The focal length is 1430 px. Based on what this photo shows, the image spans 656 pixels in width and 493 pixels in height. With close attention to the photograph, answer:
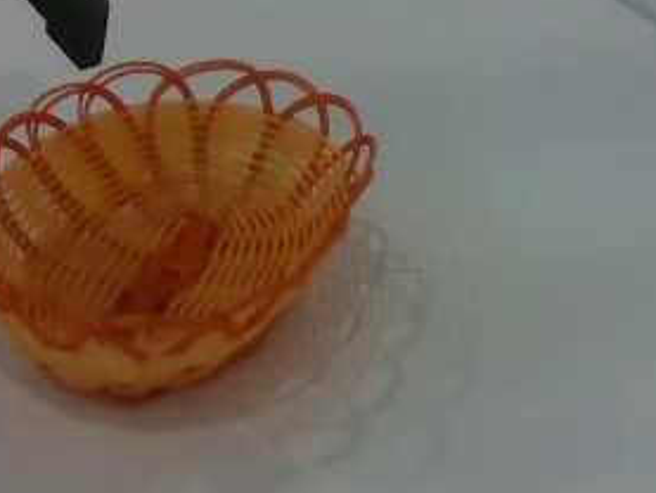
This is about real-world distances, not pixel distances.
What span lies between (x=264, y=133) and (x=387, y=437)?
123mm

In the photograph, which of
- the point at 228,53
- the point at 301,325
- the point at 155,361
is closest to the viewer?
the point at 155,361

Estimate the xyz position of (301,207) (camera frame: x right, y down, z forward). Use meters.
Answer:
(-0.008, -0.013, 0.466)

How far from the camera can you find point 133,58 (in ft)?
2.126

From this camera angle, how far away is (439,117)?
613mm

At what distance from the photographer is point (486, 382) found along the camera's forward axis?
0.445 m

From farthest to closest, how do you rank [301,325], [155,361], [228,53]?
[228,53] → [301,325] → [155,361]

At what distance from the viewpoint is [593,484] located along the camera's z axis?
40.7 cm

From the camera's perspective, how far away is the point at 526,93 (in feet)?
2.108

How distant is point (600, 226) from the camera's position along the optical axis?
0.538 meters

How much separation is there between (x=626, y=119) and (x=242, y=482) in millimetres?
299

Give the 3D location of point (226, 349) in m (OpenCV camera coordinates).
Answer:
(-0.030, 0.030, 0.416)

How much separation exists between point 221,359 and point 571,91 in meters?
0.286

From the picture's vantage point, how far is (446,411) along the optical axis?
43.0 cm

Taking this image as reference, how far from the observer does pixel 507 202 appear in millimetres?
550

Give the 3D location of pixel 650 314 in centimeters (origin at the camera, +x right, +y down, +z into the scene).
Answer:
(10.7, 2.2, 48.7)

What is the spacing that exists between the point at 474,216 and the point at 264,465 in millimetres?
171

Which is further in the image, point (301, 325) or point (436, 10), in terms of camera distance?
point (436, 10)

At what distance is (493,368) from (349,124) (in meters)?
0.179

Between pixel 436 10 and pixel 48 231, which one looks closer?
pixel 48 231

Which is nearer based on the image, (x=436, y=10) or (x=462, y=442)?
(x=462, y=442)

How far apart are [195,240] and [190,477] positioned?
0.337ft

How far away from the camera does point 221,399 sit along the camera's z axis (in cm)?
42.8
